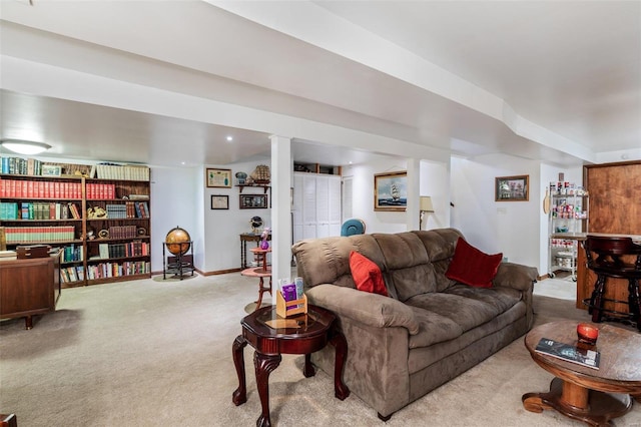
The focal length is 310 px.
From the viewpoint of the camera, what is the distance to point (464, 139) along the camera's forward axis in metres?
4.02

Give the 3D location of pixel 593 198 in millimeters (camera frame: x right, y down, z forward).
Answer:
(5381, -286, 6105)

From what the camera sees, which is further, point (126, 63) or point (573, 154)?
point (573, 154)

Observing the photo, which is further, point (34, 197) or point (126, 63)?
point (34, 197)

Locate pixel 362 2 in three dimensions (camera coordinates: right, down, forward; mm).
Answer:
(223, -1130, 1659)

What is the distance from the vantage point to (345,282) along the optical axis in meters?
2.38

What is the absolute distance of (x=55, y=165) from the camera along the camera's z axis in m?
4.84

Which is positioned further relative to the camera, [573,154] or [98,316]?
[573,154]

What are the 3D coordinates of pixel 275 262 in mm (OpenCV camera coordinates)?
(-466, 507, 3234)

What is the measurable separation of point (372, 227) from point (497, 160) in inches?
107

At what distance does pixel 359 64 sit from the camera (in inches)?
74.7

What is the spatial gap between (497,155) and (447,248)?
11.1 ft

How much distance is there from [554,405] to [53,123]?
4548 millimetres

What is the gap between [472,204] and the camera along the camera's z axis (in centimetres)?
610

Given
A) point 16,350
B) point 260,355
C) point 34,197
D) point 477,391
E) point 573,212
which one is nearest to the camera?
point 260,355

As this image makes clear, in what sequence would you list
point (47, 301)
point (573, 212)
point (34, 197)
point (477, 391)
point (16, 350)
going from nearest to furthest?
1. point (477, 391)
2. point (16, 350)
3. point (47, 301)
4. point (34, 197)
5. point (573, 212)

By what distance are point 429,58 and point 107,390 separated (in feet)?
10.8

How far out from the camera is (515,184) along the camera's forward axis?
218 inches

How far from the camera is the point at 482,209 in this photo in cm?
595

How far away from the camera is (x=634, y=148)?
562 centimetres

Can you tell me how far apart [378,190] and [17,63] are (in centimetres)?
566

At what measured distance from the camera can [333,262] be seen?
7.89 feet

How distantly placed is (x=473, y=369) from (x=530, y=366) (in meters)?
0.46
